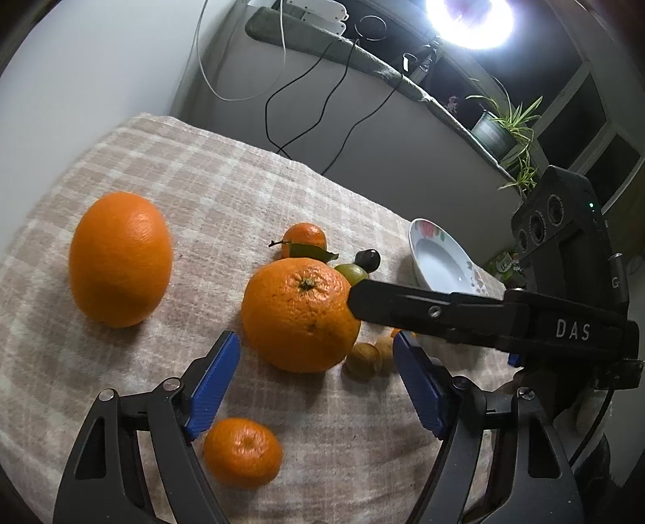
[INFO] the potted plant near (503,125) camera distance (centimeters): 49.4
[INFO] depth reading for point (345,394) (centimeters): 16.0
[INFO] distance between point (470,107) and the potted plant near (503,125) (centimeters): 70.6
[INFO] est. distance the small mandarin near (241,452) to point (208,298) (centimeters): 10.1
